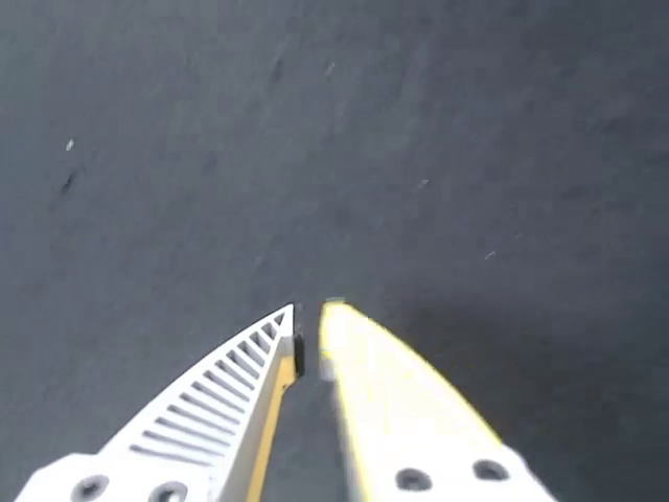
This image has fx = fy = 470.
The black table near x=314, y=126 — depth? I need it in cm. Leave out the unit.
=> 18.5
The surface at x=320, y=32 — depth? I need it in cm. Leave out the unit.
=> 19.3
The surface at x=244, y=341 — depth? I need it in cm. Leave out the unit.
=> 10.8
